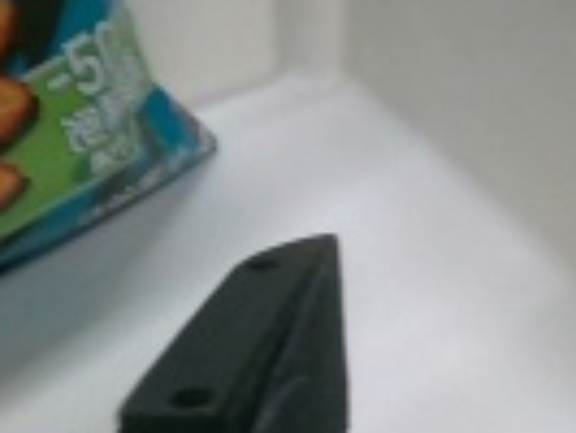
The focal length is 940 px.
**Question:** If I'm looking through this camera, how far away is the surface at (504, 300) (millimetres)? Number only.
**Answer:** 229

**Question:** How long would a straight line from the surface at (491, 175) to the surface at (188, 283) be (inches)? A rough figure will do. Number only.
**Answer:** 3

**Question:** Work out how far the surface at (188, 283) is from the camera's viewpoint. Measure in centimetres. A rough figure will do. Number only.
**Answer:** 24

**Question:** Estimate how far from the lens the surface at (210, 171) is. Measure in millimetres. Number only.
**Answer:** 271

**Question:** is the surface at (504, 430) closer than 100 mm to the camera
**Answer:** nope

